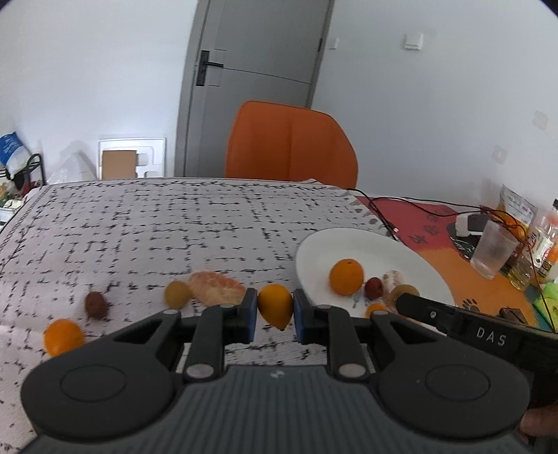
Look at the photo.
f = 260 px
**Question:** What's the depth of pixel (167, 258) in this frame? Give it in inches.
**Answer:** Close to 11.1 in.

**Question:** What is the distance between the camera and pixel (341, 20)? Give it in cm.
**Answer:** I'd say 121.5 cm.

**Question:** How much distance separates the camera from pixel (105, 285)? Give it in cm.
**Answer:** Looks like 22.2 cm.

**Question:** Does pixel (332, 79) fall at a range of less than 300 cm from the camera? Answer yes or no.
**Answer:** yes

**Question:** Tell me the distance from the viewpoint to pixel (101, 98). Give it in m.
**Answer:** I'd estimate 1.177 m.

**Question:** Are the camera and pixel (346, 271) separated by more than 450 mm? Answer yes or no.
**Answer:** no

